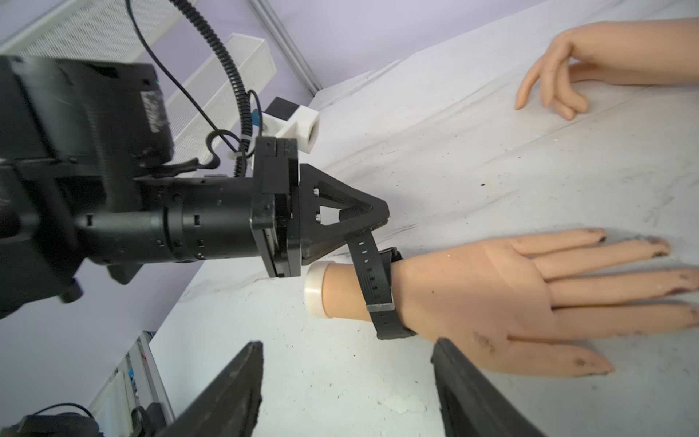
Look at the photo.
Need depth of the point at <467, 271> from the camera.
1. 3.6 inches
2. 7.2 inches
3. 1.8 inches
2
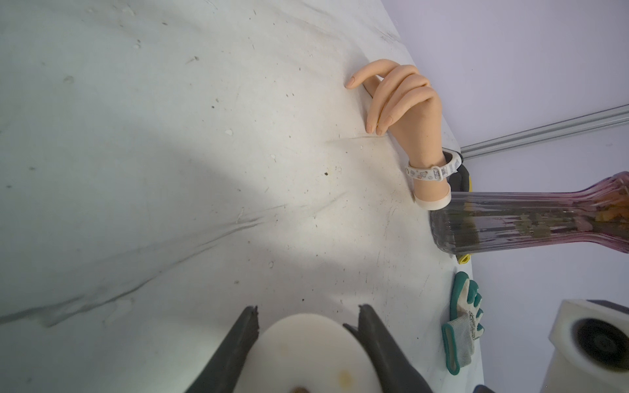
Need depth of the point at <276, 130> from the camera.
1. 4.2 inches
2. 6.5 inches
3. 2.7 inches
2
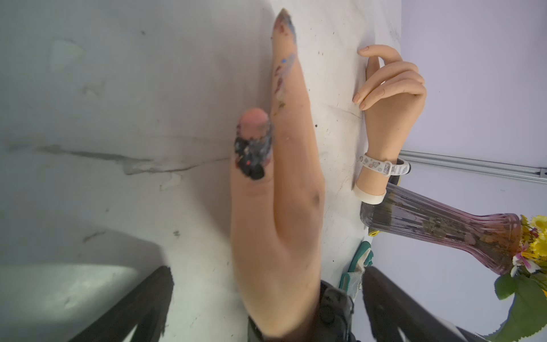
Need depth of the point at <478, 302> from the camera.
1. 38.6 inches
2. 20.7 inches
2
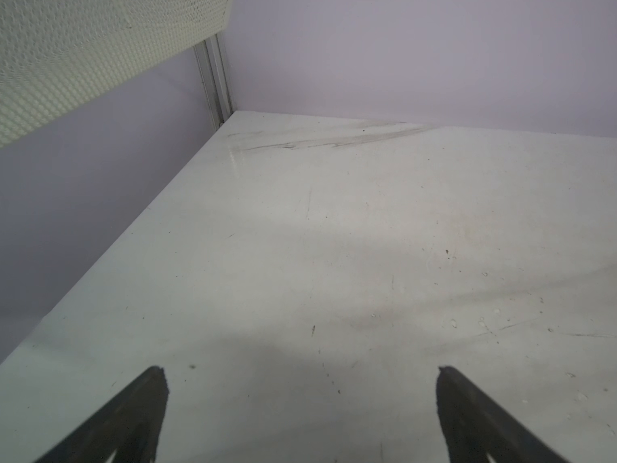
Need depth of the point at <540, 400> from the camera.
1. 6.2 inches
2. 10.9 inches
1
